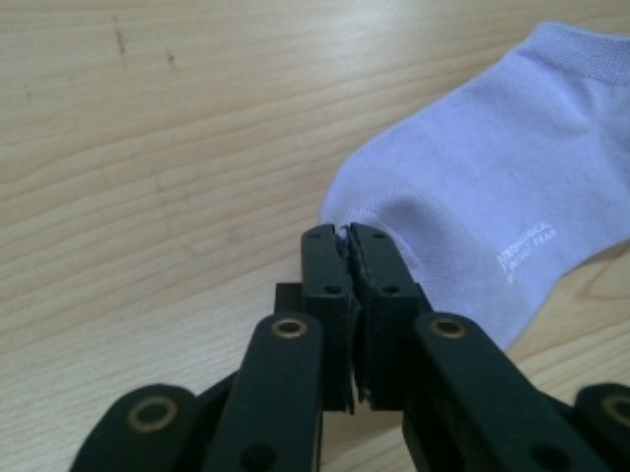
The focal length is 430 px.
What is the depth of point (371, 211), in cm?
11.5
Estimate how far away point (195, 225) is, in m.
0.161
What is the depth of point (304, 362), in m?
0.063
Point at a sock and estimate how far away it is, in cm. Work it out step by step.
Position in the image: (536, 170)
Endpoints: (461, 89), (591, 254)
Apparent span = sqrt((591 - 461)**2 + (254 - 89)**2) = 210 px
Actual span ~ 8.3 cm
Depth = focal length * actual span / apparent span = 430 * 8.3 / 210 = 17.0 cm
